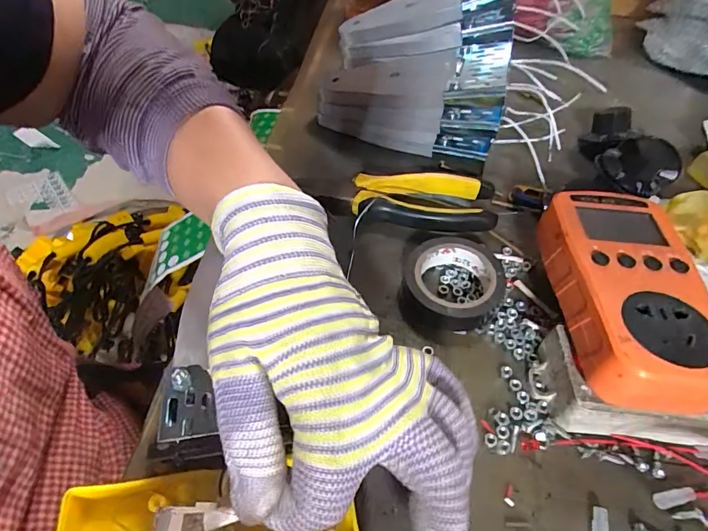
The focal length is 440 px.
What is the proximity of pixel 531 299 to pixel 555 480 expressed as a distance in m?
0.11

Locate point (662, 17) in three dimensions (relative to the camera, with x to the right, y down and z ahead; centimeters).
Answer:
(35.3, -28.4, 51.9)

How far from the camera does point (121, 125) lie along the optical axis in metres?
0.26

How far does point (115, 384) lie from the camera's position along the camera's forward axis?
1.258 ft

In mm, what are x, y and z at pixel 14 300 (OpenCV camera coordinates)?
(-162, 17, 200)

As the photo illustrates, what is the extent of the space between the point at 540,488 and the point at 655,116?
459 mm

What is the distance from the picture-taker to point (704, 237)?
1.007ft

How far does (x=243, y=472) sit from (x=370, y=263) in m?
0.18

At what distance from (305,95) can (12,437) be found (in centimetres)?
33.6

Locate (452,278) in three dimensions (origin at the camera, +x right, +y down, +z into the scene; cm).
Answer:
(6.8, 0.9, 30.6)

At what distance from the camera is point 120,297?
104.7 cm

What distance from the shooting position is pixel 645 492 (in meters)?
0.23

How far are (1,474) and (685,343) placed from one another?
0.31 m

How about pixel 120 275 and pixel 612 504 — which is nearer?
pixel 612 504

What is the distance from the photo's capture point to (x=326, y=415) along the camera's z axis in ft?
0.51

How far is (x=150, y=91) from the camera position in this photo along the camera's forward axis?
0.808 feet

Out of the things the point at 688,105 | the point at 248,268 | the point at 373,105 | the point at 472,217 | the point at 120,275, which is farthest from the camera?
the point at 120,275

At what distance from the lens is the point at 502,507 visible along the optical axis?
0.22 m

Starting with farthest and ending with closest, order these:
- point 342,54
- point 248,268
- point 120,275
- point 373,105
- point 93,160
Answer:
point 93,160 > point 120,275 > point 342,54 > point 373,105 > point 248,268

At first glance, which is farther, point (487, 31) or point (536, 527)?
point (487, 31)

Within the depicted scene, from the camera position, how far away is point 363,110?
1.210ft

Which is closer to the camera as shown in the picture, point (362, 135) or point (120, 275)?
point (362, 135)

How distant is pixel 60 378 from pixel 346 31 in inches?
14.66
